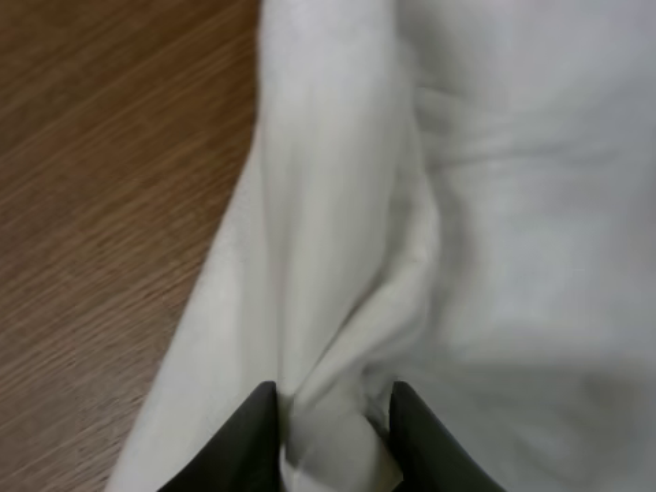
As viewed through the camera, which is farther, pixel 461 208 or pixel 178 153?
pixel 178 153

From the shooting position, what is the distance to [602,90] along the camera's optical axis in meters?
0.114

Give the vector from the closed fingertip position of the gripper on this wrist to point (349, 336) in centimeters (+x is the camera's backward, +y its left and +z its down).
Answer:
(-1.8, -0.4, -1.1)

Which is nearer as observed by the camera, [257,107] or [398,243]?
[398,243]

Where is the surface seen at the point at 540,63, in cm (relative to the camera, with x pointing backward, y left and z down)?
(-11.8, -5.8, -5.0)

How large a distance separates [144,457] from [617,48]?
172 mm

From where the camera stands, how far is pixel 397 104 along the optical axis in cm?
12.5

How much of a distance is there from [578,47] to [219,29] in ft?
0.367

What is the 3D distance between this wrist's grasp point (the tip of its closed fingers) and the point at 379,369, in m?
0.021

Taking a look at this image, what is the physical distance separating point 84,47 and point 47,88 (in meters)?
0.020

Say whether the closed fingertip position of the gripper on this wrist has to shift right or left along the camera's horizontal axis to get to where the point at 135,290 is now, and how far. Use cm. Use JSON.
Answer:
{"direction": "left", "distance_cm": 6.1}

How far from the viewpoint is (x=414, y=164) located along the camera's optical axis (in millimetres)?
122

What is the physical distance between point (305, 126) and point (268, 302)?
0.172 feet

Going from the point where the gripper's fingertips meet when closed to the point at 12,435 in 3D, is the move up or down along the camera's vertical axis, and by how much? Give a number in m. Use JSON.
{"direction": "down", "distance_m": 0.026}

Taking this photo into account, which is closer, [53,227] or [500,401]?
[500,401]

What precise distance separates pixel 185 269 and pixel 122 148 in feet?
0.165

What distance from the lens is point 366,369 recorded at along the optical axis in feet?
0.366

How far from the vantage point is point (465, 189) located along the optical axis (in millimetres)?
118

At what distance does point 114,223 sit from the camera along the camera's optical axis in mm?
147

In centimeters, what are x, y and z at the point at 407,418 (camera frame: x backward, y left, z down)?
(-7.5, -1.4, 2.9)

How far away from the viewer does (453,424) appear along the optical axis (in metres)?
0.110

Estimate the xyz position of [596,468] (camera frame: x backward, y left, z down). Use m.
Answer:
(-0.103, -0.064, 0.053)

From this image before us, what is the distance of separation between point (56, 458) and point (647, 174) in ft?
0.606

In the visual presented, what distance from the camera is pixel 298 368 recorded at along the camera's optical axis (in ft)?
0.363

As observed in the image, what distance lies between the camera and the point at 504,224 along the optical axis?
0.377 ft
